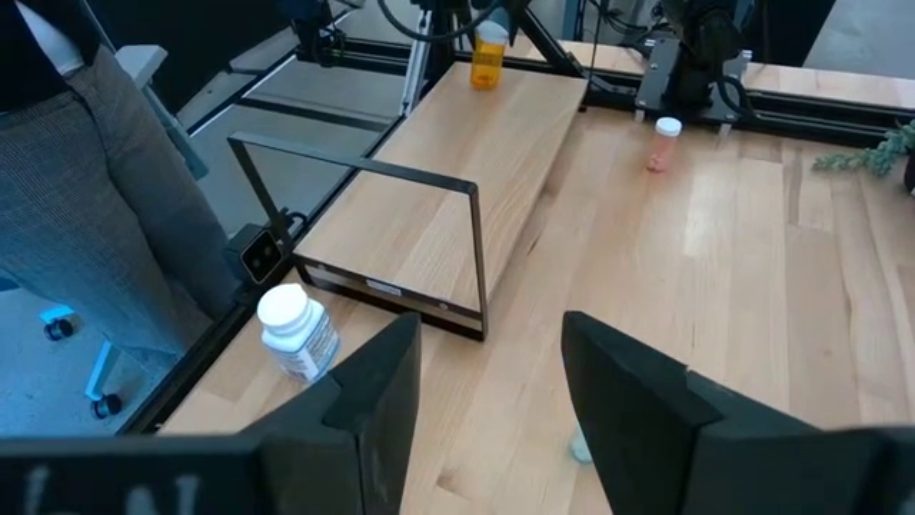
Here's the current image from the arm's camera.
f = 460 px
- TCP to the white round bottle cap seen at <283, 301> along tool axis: 9.1 inches.
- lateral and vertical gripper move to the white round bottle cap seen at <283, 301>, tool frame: 5.8 inches to the left; 4.2 inches down.
